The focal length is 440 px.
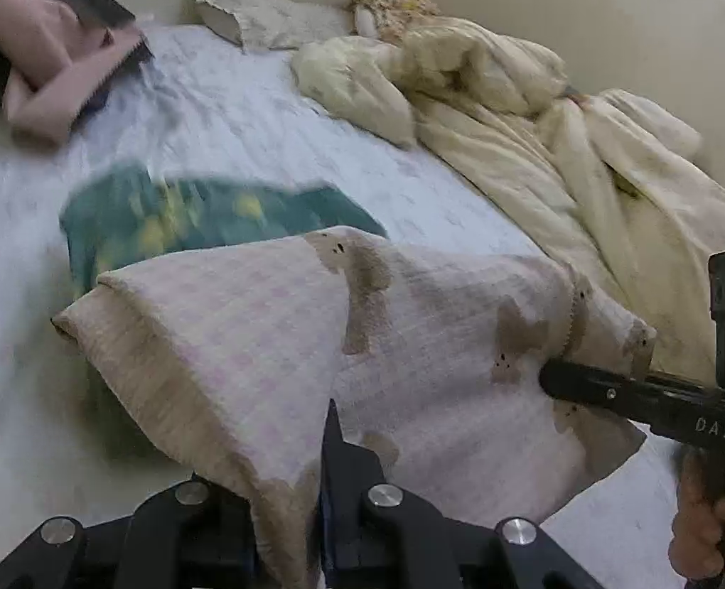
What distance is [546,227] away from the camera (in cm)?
73.8

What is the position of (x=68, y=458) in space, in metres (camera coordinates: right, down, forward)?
(-0.203, 0.118, 0.241)

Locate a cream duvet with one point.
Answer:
(532,127)

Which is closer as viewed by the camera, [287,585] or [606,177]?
[287,585]

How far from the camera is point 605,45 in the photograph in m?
0.99

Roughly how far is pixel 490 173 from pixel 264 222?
59.4 centimetres

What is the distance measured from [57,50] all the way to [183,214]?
17.05 inches

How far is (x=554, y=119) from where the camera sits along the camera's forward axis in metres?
0.83

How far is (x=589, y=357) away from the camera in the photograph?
21.4 centimetres

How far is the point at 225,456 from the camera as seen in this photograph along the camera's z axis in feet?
0.25

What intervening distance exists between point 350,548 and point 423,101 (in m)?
0.96

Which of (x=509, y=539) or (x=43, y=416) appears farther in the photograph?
(x=43, y=416)

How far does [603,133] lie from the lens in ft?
2.46

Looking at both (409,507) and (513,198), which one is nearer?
(409,507)

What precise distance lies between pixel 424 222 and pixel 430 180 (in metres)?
0.15

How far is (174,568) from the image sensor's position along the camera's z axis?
0.181 feet

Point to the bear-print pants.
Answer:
(283,354)

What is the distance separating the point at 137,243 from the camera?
0.26 meters

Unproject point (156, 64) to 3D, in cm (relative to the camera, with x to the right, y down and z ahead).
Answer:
(-40.6, -48.7, 74.1)
